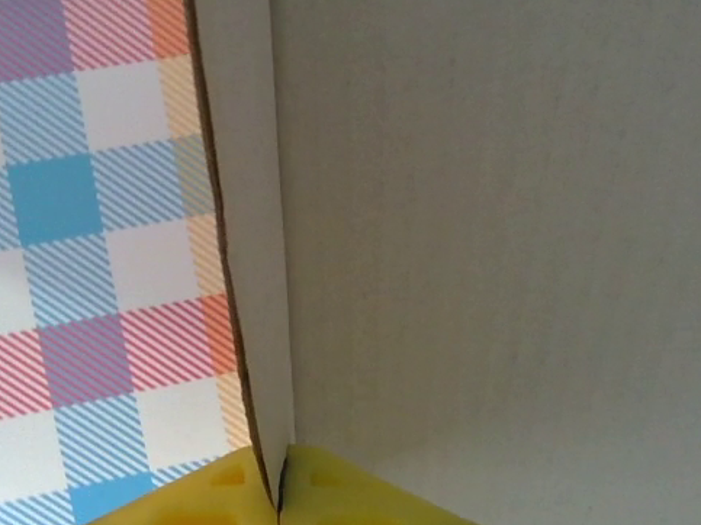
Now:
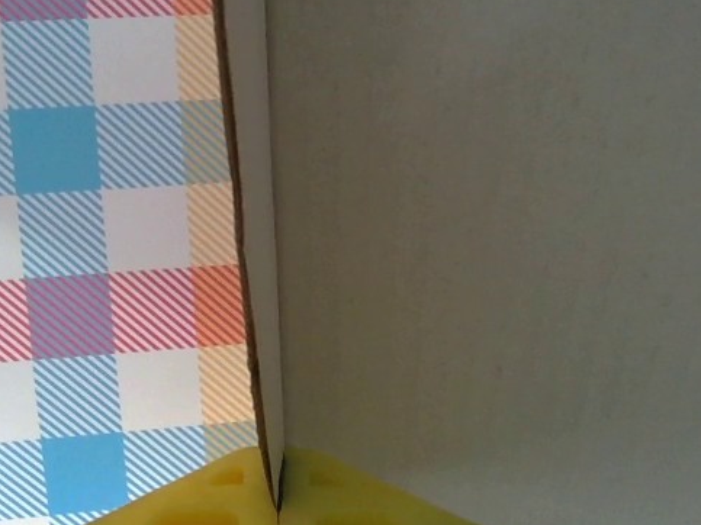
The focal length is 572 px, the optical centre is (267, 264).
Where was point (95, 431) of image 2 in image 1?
[122, 474]
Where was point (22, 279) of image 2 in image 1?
[35, 329]
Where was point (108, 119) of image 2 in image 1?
[103, 164]
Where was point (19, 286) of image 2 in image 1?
[32, 336]
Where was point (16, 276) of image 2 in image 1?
[29, 326]
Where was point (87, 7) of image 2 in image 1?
[73, 61]
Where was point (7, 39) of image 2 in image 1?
[0, 100]
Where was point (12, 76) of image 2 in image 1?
[7, 133]
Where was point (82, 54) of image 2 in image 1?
[72, 105]
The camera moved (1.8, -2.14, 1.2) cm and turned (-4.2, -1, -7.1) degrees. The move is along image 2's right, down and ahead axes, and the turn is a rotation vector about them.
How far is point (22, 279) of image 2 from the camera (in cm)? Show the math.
Match in image 1: (35, 329)
Lens distortion: small
Corrected for the turn = (35, 329) rotated by (4.2, 1, 7.1) degrees = (44, 258)
Parallax in x = 44 - 22 = 22 px
Pixels from centre = 44 - 267 = -223 px
Depth = (focal length × move right - pixels from centre × move ahead) / parallax = (572 × 1.8 - (-223) × 1.2) / 22 = (1029.6 - (-267.6)) / 22 = 1297.2 / 22 = 59.0 cm
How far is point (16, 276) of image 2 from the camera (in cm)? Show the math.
Match in image 1: (29, 326)
Lens distortion: small
Corrected for the turn = (29, 326) rotated by (4.2, 1, 7.1) degrees = (38, 255)
Parallax in x = 38 - 16 = 22 px
Pixels from centre = 38 - 267 = -229 px
Depth = (focal length × move right - pixels from centre × move ahead) / parallax = (572 × 1.8 - (-229) × 1.2) / 22 = (1029.6 - (-274.8)) / 22 = 1304.4 / 22 = 59.3 cm
